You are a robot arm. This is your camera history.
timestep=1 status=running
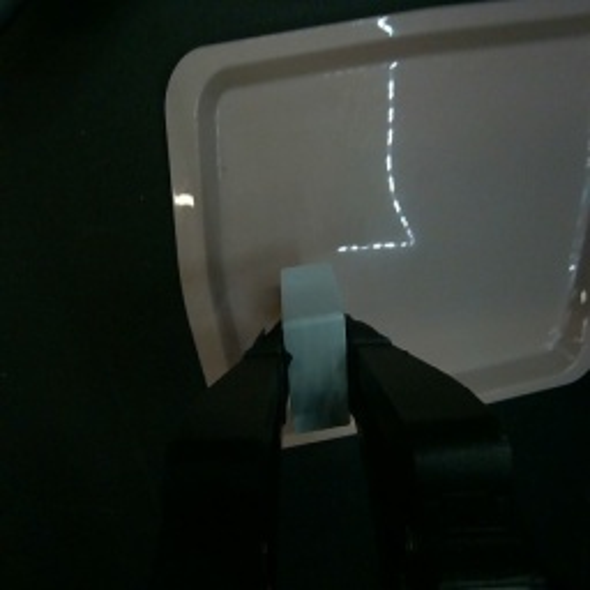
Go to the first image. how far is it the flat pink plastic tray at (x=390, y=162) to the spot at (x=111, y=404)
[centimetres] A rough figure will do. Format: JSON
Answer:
{"value_cm": 17}
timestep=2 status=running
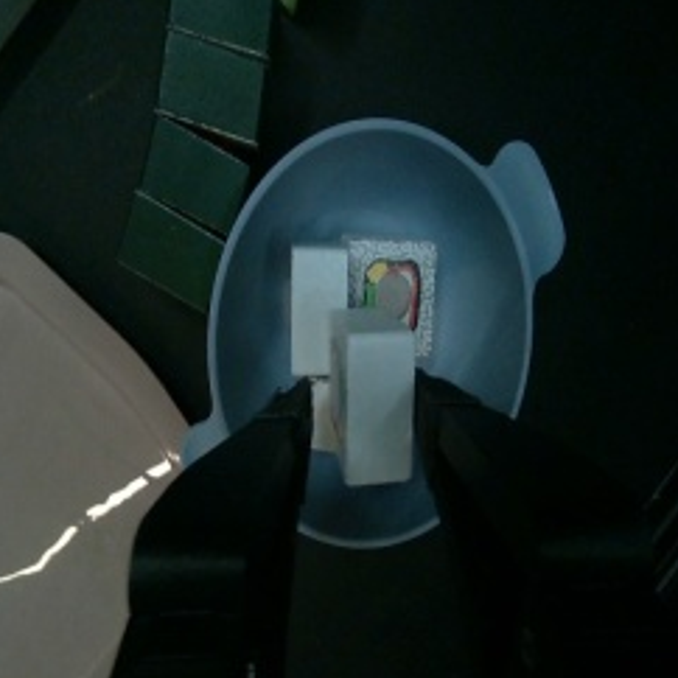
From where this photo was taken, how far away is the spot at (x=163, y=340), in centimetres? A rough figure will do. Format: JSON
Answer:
{"value_cm": 21}
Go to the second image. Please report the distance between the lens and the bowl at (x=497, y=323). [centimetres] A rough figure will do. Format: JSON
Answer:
{"value_cm": 18}
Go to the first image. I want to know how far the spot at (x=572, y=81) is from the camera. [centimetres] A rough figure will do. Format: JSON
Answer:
{"value_cm": 17}
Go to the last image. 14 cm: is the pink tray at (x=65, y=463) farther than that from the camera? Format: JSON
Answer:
{"value": true}
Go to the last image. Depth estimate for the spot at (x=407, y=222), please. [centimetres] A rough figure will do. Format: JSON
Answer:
{"value_cm": 20}
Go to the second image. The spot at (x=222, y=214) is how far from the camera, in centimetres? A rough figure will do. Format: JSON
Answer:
{"value_cm": 17}
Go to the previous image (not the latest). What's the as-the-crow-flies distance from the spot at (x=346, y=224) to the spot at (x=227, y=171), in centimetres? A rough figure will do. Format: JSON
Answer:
{"value_cm": 6}
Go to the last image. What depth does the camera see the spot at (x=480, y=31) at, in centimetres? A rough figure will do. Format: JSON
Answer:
{"value_cm": 20}
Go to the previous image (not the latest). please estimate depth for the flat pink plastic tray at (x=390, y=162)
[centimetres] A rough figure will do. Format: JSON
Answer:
{"value_cm": 17}
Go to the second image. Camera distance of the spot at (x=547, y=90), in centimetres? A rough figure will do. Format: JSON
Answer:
{"value_cm": 21}
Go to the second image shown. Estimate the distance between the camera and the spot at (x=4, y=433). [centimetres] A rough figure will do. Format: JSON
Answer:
{"value_cm": 20}
